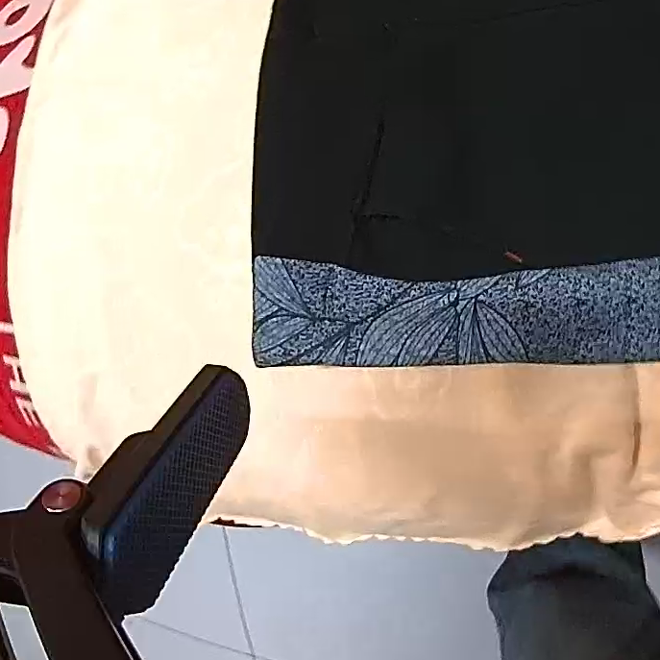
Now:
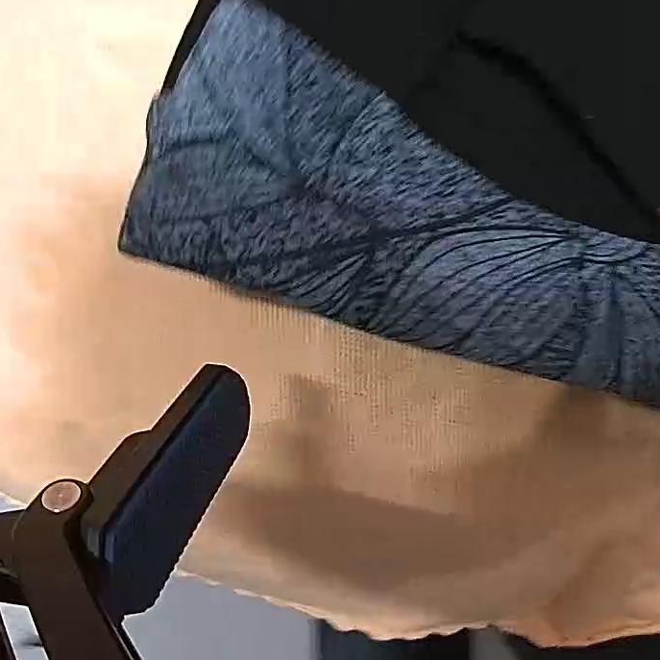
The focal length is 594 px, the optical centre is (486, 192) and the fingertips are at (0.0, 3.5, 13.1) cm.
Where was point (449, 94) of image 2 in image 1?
[374, 246]
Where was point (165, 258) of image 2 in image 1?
[272, 364]
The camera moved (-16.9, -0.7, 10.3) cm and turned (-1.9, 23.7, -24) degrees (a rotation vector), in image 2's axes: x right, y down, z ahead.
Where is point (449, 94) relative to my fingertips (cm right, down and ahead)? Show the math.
In image 1: (374, 246)
Lens distortion: small
Corrected for the turn = (374, 246) rotated by (1.9, -23.7, 24) degrees = (77, 117)
Disparity in x = 77 − 449 = -372 px
Pixels from centre = 77 − 486 = -409 px
Depth = (focal length × move right − pixels from centre × move ahead) ÷ disparity = (594 × (-16.9) − (-409) × 10.3) ÷ (-372) = (-10038.6 − (-4212.7)) ÷ (-372) = -5825.9 ÷ (-372) = 15.7 cm
Right of the camera = (x − centre x) × depth ÷ focal length = (449 − 486) × 15.7 ÷ 594 = -1.0 cm
Down from the camera = (y − centre y) × depth ÷ focal length = (94 − 192) × 15.7 ÷ 594 = -2.6 cm
From the fingertips = (right, down, depth) − fingertips = (-1.0, -2.6, 15.7) − (0.0, 3.5, 13.1) = (-1.0, -6.1, 2.6) cm
Between the fingers? no
